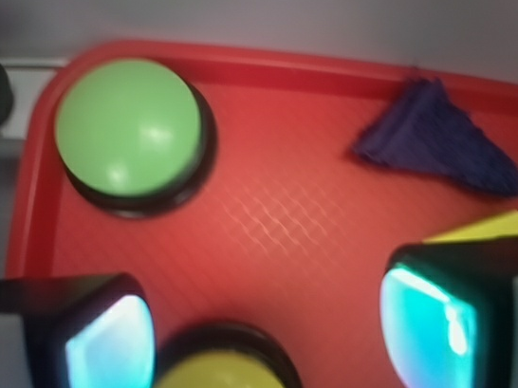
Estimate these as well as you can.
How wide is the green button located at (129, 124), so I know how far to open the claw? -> 6.8 centimetres.
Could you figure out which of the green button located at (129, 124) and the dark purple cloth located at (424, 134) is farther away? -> The dark purple cloth.
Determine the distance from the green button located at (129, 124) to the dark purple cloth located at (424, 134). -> 16.6 centimetres.
